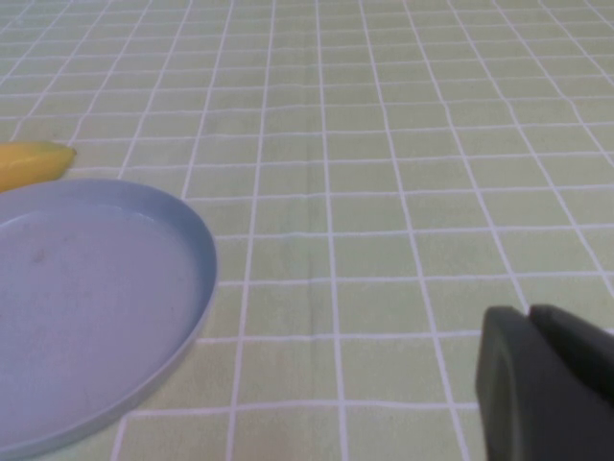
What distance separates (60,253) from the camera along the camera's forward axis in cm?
34.6

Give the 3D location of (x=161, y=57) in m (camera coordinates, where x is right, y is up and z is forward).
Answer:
(-0.138, 0.178, 0.562)

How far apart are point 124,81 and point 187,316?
0.304 metres

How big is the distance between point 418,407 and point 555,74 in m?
0.367

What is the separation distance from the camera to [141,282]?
1.065 ft

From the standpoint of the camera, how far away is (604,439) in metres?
0.070

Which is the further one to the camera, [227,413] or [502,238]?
[502,238]

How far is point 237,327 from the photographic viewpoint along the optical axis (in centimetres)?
29.9

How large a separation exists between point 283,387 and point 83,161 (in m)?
0.248

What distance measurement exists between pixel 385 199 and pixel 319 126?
10.5 centimetres

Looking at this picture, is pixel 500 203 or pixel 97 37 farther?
pixel 97 37

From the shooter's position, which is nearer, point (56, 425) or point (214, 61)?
point (56, 425)

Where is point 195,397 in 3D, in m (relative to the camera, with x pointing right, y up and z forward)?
(-0.050, -0.071, 0.268)

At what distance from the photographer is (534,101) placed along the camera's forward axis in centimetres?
46.9

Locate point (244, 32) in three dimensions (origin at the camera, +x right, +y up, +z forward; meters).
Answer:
(-0.063, 0.217, 0.604)

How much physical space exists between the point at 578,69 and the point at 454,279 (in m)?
0.297

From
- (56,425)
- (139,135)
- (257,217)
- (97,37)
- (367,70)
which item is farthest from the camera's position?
(97,37)

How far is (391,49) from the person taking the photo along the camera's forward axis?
0.557 metres

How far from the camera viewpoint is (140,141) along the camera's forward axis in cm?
44.3

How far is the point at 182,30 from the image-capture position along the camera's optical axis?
61.2 centimetres

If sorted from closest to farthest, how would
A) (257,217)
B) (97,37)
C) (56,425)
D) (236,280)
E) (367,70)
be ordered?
(56,425) → (236,280) → (257,217) → (367,70) → (97,37)

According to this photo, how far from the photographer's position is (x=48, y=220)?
36.7 cm
